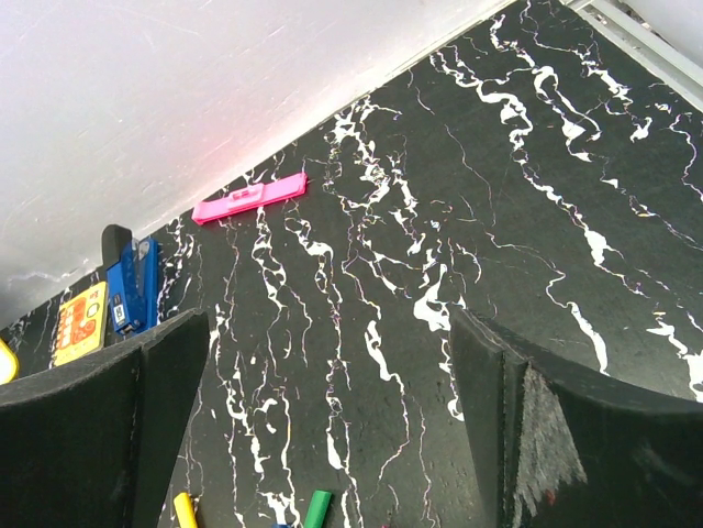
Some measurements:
Calculate the distance from pixel <70, 382> to pixel <47, 325>.
A. 25.7in
B. 36.1in
=> A
Calculate the distance from pixel <223, 265> to pixel <109, 204>.
A. 12.7in
B. 28.8in
C. 8.4in
D. 19.1in
=> C
Calculate the distance from pixel <532, 460> to pixel <140, 251>.
A. 22.3in
B. 2.5in
C. 5.2in
D. 10.8in
=> A
Find the depth of pixel <140, 251>.
A. 21.9in
B. 38.6in
=> A
Tell me the distance from the camera to pixel <109, 204>.
A. 10.3in
B. 2.2in
C. 4.8in
D. 22.3in
=> D
Which object has the greater depth, pixel <566, 50> or pixel <47, 325>?
A. pixel <47, 325>
B. pixel <566, 50>
=> A
